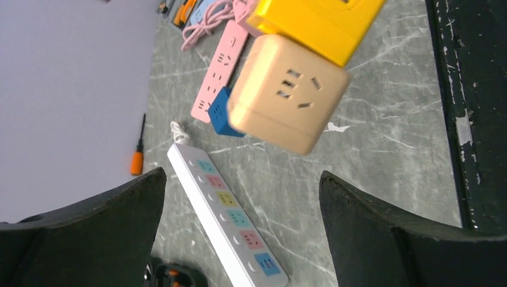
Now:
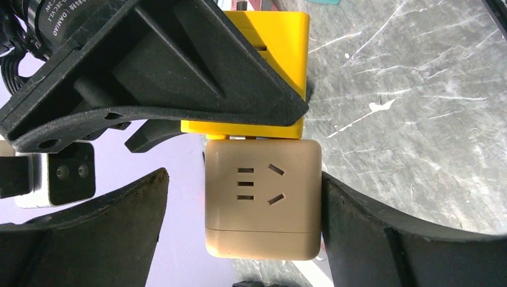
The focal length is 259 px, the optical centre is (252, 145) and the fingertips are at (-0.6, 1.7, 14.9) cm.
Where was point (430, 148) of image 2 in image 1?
[362, 174]
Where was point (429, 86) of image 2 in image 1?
[380, 125]
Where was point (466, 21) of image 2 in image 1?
[422, 85]
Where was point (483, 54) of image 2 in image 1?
[425, 114]
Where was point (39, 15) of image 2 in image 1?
out of view
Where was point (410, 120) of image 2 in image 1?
[356, 147]
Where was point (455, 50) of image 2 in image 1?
[407, 104]
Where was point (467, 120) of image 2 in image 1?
[397, 160]
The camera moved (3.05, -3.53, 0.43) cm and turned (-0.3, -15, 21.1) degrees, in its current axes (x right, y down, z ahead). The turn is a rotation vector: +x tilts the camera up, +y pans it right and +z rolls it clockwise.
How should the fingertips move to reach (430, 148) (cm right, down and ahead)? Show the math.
Match in image 1: (362, 174)
Lens distortion: small
Without the rotation = (362, 174) rotated by (0.3, 15, -21.1) degrees = (456, 115)
Shift in y = 115 − 148 = -33 px
Pixels from centre = 115 − 145 = -30 px
Depth = (focal length × move down − pixels from centre × move ahead) ÷ shift = (259 × (-3.53) − (-30) × 0.43) ÷ (-33) = (-914.27 − (-12.9)) ÷ (-33) = -901.37 ÷ (-33) = 27.3 cm
Right of the camera ≈ 18.9 cm
Down from the camera ≈ 0.4 cm
From the fingertips = (right, down, depth) − fingertips = (18.9, 0.4, 27.3) − (-0.6, 1.7, 14.9) = (19.5, -1.3, 12.4) cm
Between the fingers? no
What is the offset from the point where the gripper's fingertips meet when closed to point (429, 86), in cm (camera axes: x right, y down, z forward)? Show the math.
Match in image 1: (380, 125)
Lens distortion: small
Without the rotation = (380, 125) rotated by (0.3, 15, -21.1) degrees = (457, 53)
Shift in y = 53 − 86 = -33 px
Pixels from centre = 53 − 145 = -92 px
Depth = (focal length × move down − pixels from centre × move ahead) ÷ shift = (259 × (-3.53) − (-92) × 0.43) ÷ (-33) = (-914.27 − (-39.56)) ÷ (-33) = -874.71 ÷ (-33) = 26.5 cm
Right of the camera ≈ 18.3 cm
Down from the camera ≈ -6.1 cm
From the fingertips = (right, down, depth) − fingertips = (18.3, -6.1, 26.5) − (-0.6, 1.7, 14.9) = (18.9, -7.8, 11.6) cm
Between the fingers? no
